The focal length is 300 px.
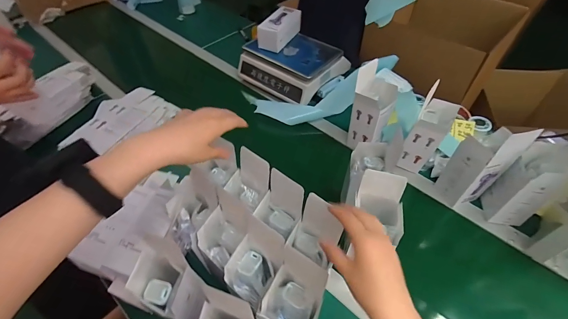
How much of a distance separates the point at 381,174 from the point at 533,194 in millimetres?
345

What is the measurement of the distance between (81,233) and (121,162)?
7.7 centimetres

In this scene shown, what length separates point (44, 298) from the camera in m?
1.167

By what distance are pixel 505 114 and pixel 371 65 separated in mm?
1300

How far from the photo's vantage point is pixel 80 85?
0.858 metres

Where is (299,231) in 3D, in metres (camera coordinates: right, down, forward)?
(0.026, 0.120, 0.487)

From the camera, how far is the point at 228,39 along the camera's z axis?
126.2cm

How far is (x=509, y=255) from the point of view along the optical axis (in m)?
0.690

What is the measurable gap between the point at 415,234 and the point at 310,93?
53.2cm

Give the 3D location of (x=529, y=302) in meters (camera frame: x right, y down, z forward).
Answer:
(0.595, 0.347, 0.716)

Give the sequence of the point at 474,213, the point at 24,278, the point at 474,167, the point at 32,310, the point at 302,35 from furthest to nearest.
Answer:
the point at 32,310 > the point at 302,35 > the point at 474,213 > the point at 474,167 > the point at 24,278

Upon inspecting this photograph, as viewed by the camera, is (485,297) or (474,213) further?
(485,297)

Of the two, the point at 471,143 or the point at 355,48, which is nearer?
the point at 471,143

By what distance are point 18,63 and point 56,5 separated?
104.0 cm

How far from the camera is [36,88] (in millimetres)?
747

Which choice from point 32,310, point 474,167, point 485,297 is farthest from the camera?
point 32,310

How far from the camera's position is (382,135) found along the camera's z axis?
2.590 ft

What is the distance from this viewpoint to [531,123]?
4.702 feet

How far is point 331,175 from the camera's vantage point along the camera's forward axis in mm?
951

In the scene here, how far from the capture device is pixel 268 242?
17.57 inches

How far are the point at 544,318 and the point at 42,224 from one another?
0.996 meters

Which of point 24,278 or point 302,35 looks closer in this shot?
point 24,278

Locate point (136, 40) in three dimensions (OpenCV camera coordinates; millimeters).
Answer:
(-740, -601, 1484)
